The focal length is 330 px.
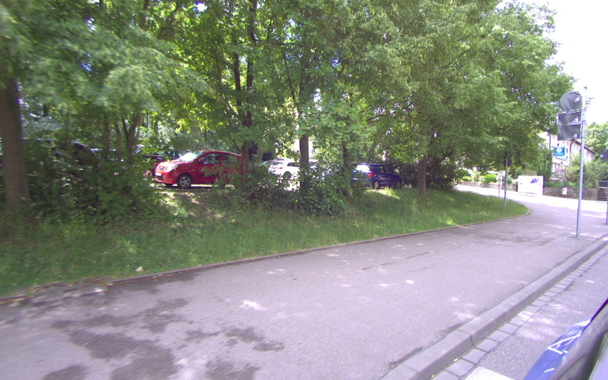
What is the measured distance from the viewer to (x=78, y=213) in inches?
275

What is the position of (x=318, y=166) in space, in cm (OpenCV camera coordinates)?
(46, -74, 1088)

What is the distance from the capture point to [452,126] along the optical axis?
45.8ft

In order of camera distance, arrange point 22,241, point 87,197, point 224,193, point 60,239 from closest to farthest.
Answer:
point 22,241
point 60,239
point 87,197
point 224,193

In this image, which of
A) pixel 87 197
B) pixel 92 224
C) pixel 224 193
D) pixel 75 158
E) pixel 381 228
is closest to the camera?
pixel 92 224

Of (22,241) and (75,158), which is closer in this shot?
(22,241)

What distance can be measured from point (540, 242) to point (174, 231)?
8703mm

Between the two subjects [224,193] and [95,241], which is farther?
[224,193]

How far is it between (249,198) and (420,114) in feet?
27.0

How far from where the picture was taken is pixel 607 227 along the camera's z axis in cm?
1177

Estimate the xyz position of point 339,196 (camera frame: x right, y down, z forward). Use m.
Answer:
(1.23, 0.22, 11.52)

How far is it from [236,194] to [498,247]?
6.98 m

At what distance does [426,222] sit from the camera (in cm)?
1065

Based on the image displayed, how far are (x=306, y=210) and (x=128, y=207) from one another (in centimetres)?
526

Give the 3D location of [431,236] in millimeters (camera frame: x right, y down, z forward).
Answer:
(3313, 1157, 8641)

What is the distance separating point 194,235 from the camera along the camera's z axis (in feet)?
20.5

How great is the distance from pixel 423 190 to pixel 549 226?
5.96m

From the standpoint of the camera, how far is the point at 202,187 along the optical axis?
12.6m

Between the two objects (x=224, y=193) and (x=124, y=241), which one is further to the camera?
(x=224, y=193)

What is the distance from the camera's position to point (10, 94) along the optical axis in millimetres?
6114

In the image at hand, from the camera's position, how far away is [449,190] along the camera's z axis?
2020cm

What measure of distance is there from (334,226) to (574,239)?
638 centimetres

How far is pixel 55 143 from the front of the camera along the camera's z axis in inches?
293
